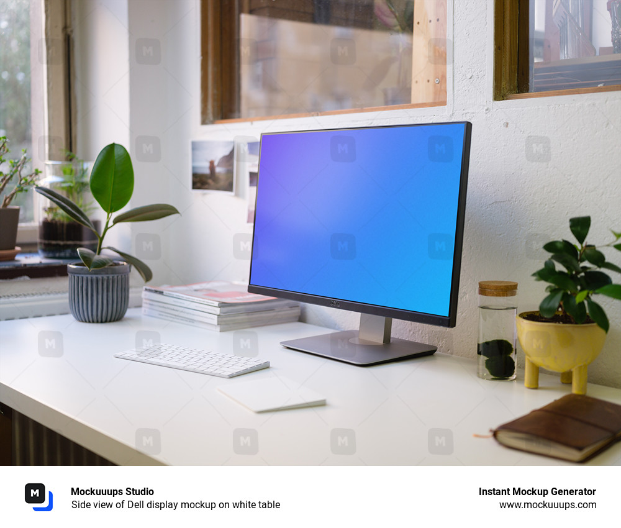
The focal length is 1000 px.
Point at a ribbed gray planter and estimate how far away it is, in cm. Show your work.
Pixel: (99, 292)
Endpoints: (69, 298), (128, 286)
Size in pixels = √((128 − 69)² + (298 − 286)²) = 60 px
Physical size ≈ 13.0 cm
Depth = focal length × physical size ÷ size in pixels = 1000 × 13.0 ÷ 60 = 216.7 cm
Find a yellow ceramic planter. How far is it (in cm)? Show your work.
Pixel: (559, 350)
Endpoints: (520, 343), (596, 356)
Size in pixels = √((596 − 520)² + (356 − 343)²) = 77 px
Physical size ≈ 12.3 cm
Depth = focal length × physical size ÷ size in pixels = 1000 × 12.3 ÷ 77 = 159.7 cm
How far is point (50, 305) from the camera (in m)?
2.257
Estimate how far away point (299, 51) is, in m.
2.299
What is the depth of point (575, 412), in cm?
145.5
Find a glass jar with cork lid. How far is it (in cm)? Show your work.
Pixel: (497, 329)
Endpoints: (496, 379), (497, 281)
Size in pixels = √((497 − 496)² + (379 − 281)²) = 98 px
Physical size ≈ 16.6 cm
Depth = focal length × physical size ÷ size in pixels = 1000 × 16.6 ÷ 98 = 169.4 cm
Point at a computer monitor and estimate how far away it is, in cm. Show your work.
Pixel: (363, 230)
Endpoints: (359, 364), (367, 127)
Size in pixels = √((367 − 359)² + (364 − 127)²) = 237 px
Physical size ≈ 43.1 cm
Depth = focal length × physical size ÷ size in pixels = 1000 × 43.1 ÷ 237 = 181.9 cm
